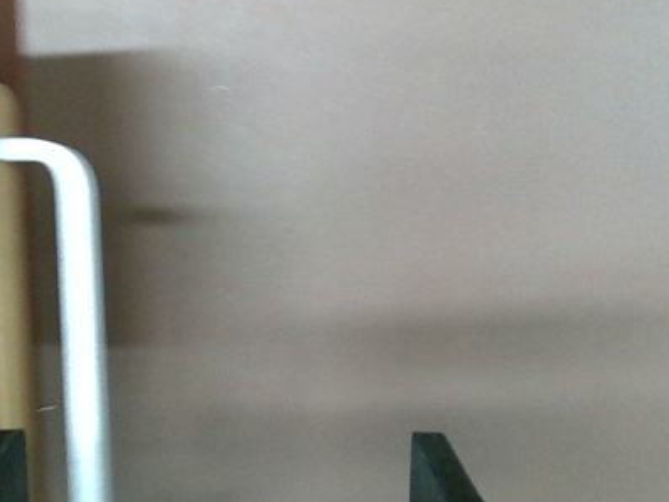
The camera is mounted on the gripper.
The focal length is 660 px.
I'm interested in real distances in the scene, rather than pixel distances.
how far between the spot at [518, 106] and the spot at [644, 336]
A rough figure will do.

6 inches

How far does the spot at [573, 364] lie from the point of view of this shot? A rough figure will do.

15 inches

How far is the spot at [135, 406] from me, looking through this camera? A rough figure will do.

15 inches

